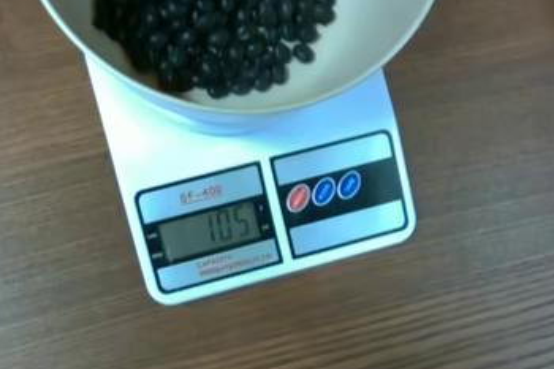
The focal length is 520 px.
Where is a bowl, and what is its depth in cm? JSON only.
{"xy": [385, 0], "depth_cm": 22.1}
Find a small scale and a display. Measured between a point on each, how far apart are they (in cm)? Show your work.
Small scale: pixel (258, 203), depth ~ 27.2 cm
Display: pixel (220, 228), depth ~ 27.1 cm
Offset in the image plane ~ 2.4 cm
Depth offset = 27.2 - 27.1 = 0.1 cm
Distance = sqrt(offset in the image plane**2 + depth offset**2) = sqrt(2.4**2 + 0.1**2) = 2.4 cm
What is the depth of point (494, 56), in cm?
30.5
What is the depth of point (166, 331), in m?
0.287
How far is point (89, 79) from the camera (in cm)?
28.5
